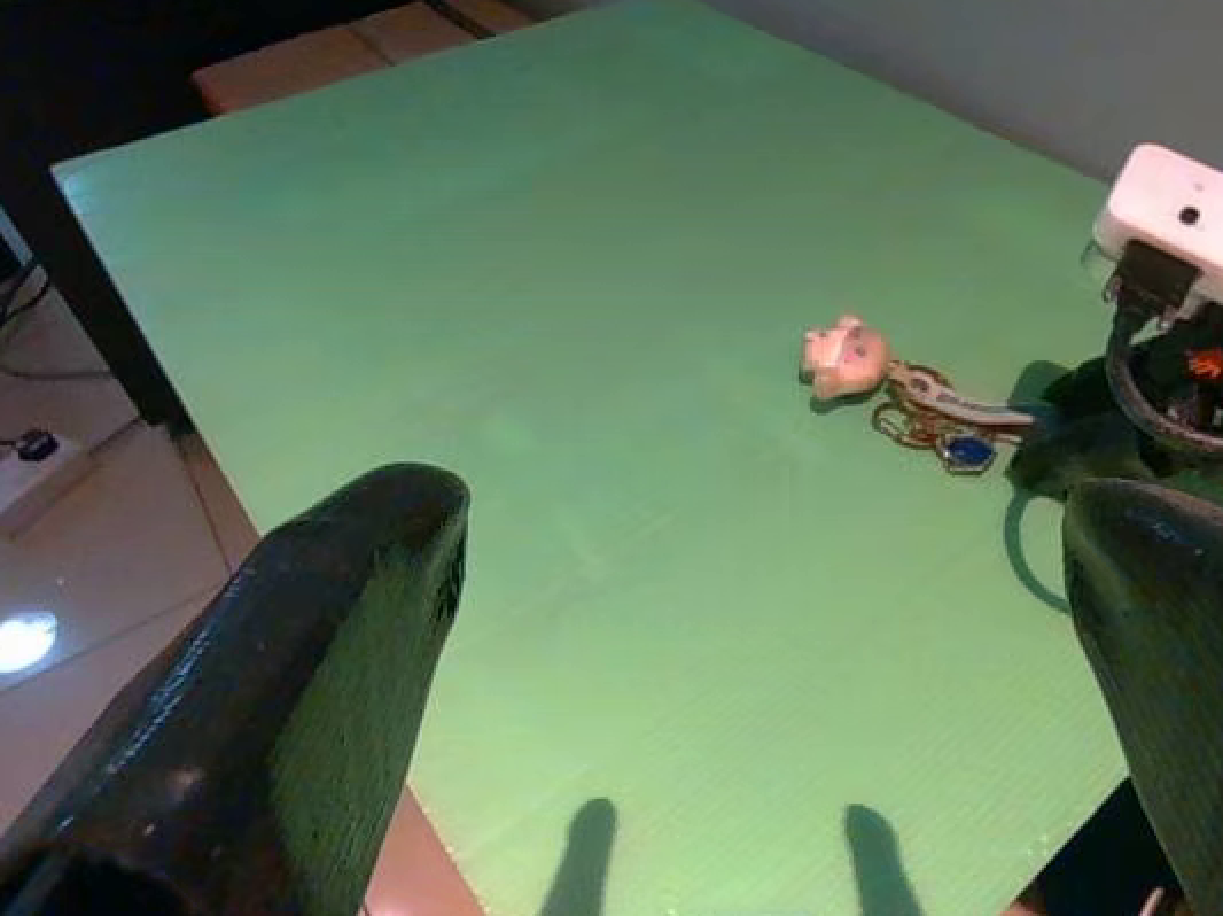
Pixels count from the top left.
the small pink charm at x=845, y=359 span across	3 cm
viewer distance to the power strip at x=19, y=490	99 cm
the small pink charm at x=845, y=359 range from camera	39 cm
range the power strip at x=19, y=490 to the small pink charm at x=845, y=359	100 cm
